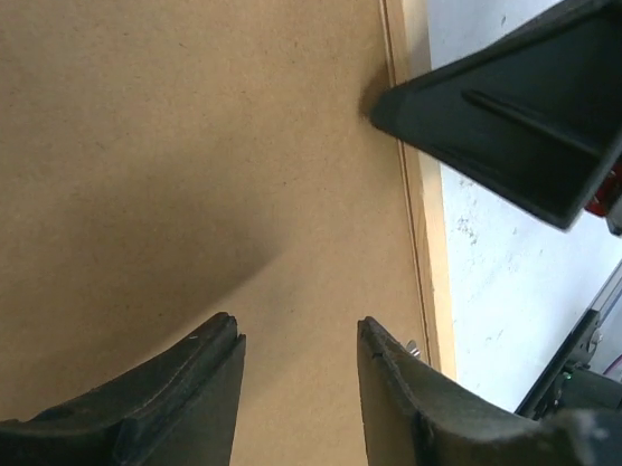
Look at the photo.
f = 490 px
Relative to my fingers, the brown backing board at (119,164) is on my left.
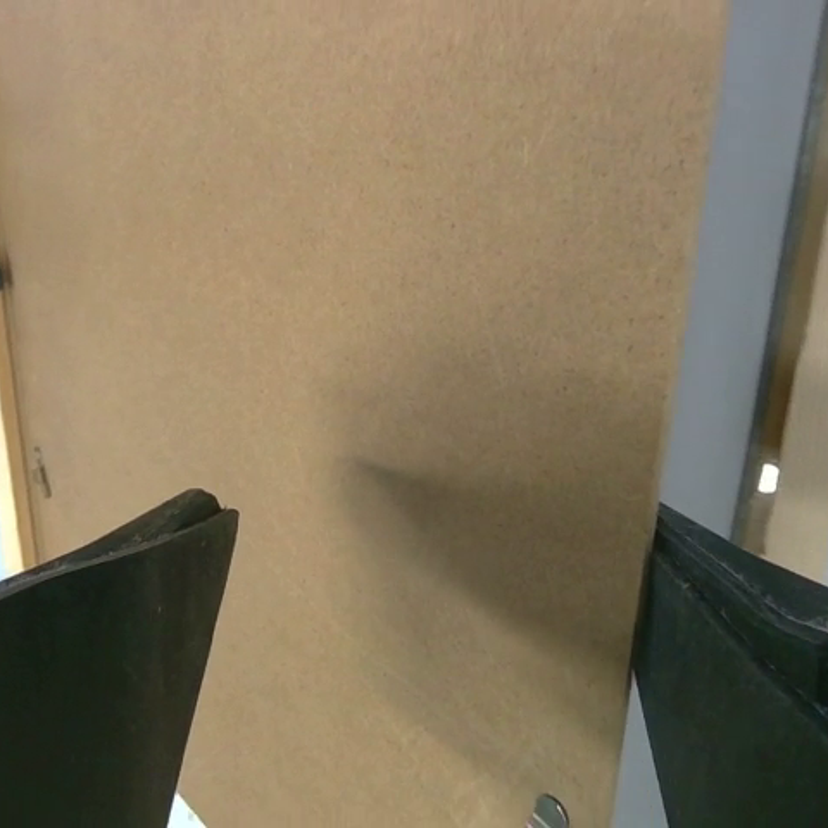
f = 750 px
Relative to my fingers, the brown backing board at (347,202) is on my left.
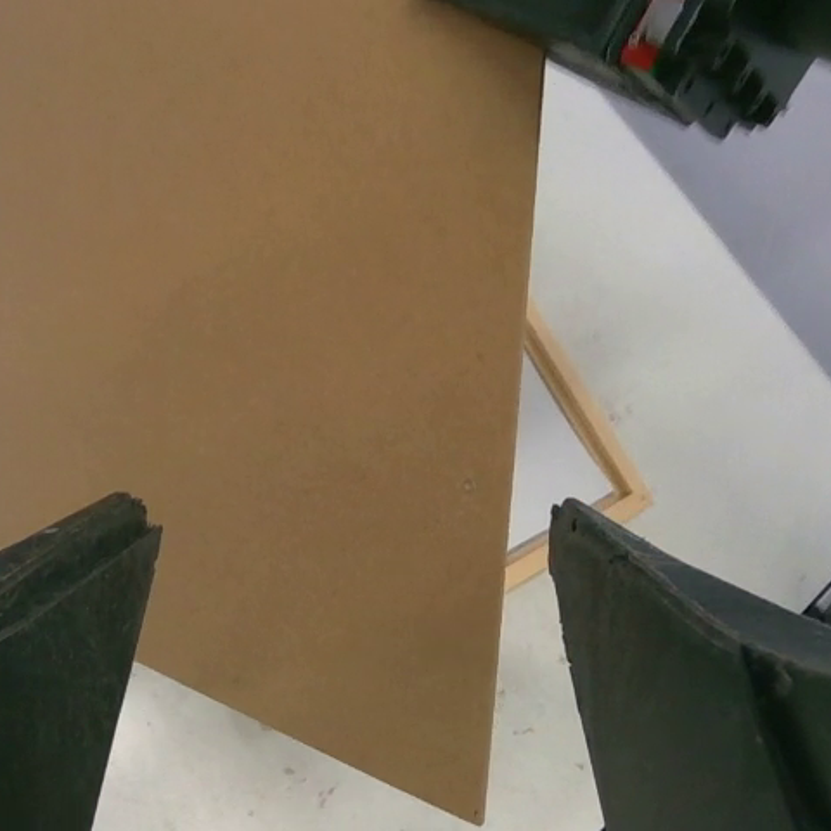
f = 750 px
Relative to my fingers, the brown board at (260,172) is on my left.
